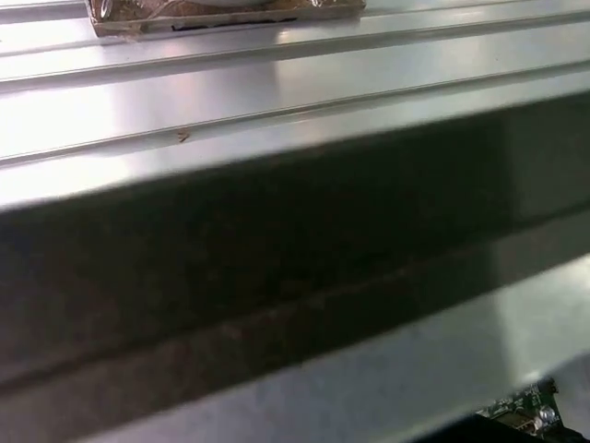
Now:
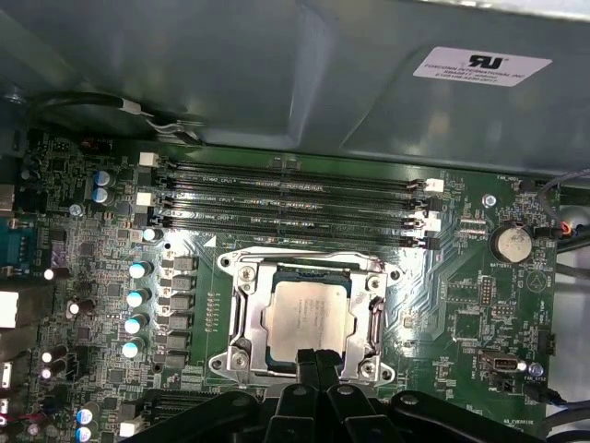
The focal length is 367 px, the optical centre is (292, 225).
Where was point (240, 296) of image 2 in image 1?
out of view
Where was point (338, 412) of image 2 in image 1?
on the gripper
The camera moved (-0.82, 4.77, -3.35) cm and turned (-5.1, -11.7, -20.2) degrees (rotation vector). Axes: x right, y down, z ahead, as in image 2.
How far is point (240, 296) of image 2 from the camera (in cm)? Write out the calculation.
Match in image 1: out of view, so can't triangulate
Estimated depth ≈ 19.6 cm
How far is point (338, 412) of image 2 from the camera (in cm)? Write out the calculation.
Match in image 1: it moves with the camera, so can't triangulate
Estimated depth ≈ 10.2 cm
